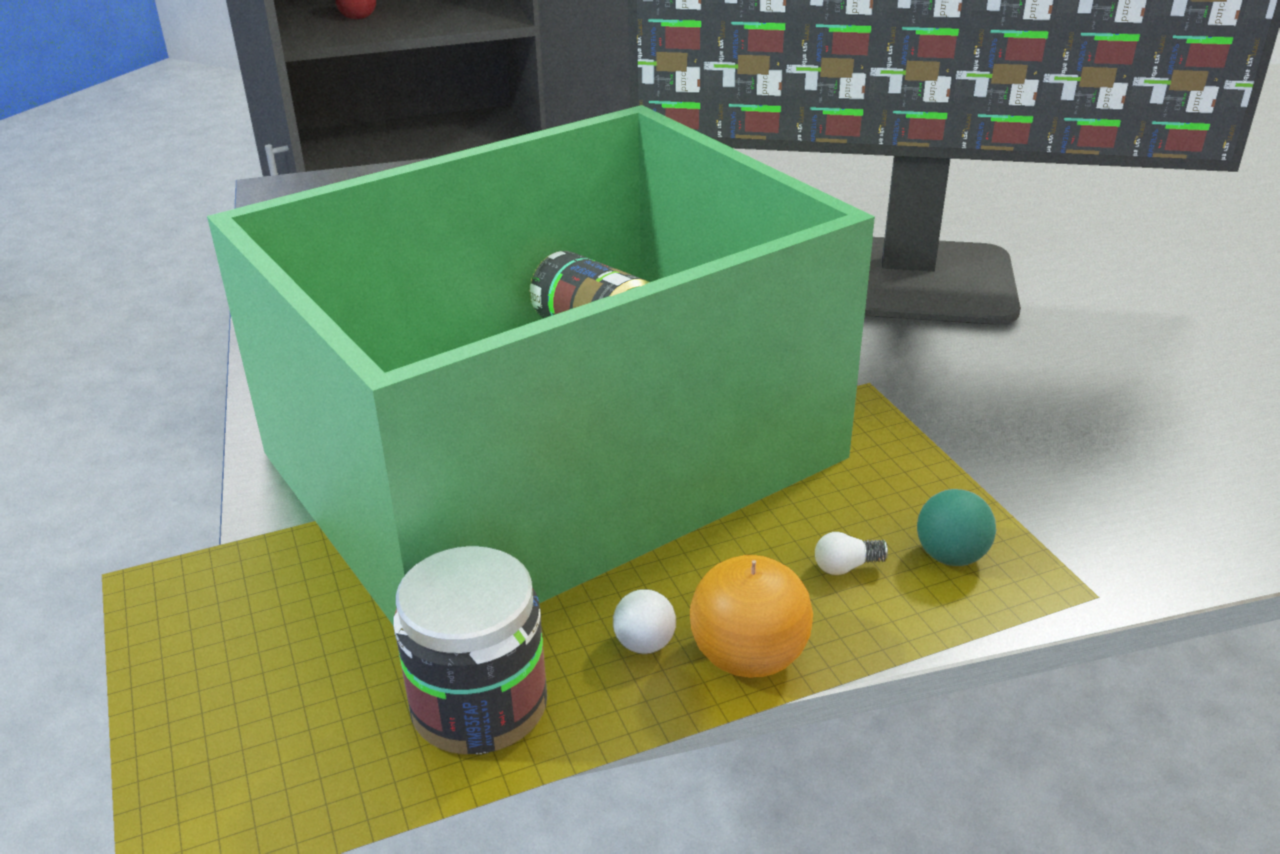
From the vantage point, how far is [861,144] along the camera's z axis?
3.851 feet

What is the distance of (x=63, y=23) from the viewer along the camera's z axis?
4.108 m

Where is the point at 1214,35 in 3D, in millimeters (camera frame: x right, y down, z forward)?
(519, -354, 1063)

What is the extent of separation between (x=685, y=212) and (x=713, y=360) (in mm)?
253

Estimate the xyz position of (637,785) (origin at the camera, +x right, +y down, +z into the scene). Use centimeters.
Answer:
(-0.4, 51.4, 168.7)

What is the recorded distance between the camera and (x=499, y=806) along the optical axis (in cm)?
166.1

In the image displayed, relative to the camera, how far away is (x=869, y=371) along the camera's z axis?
1.106 m

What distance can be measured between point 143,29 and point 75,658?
10.663 ft

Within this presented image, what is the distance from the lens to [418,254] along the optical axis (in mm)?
993

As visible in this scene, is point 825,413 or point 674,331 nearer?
point 674,331

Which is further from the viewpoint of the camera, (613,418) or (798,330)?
(798,330)

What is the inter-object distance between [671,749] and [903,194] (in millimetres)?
674

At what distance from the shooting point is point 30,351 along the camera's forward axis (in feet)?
8.926

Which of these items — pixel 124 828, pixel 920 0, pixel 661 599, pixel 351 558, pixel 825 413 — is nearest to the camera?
pixel 124 828

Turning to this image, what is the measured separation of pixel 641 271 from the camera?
1.146 meters

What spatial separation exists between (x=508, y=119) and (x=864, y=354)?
153.0 centimetres

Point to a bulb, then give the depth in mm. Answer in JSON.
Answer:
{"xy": [847, 552], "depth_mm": 854}

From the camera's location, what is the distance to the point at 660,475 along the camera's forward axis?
2.835 ft
